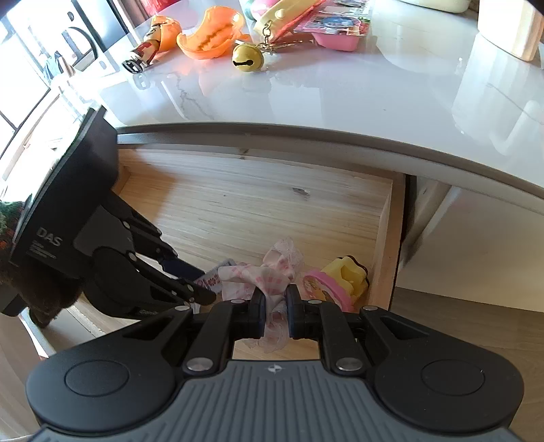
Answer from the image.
The surface at (x=394, y=177) lies at roughly two hundred three millimetres from the camera.
Seen from the camera, the surface at (x=263, y=231) lies at a depth of two hundred seventy-four millimetres.
The surface at (x=456, y=313) has a depth from the camera of two hundred eighty-three millimetres.
In this photo, of the surface at (x=447, y=286) and the surface at (x=349, y=290), the one closer to the camera is the surface at (x=349, y=290).
In this photo, of the surface at (x=449, y=190) and the surface at (x=317, y=304), the more distant one is the surface at (x=449, y=190).
